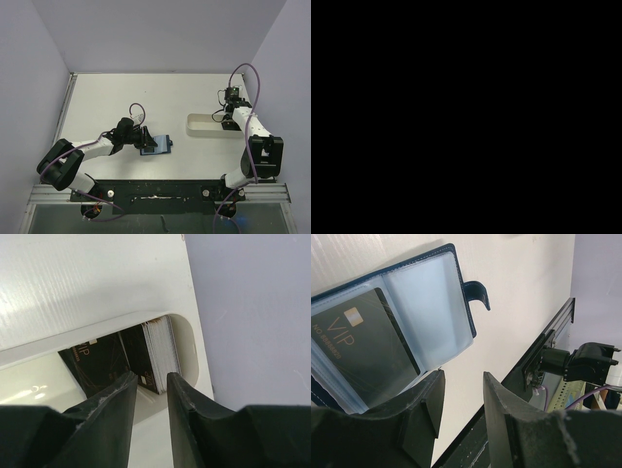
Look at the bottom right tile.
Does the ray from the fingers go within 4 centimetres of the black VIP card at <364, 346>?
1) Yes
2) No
2) No

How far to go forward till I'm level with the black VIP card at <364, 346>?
0.7 centimetres

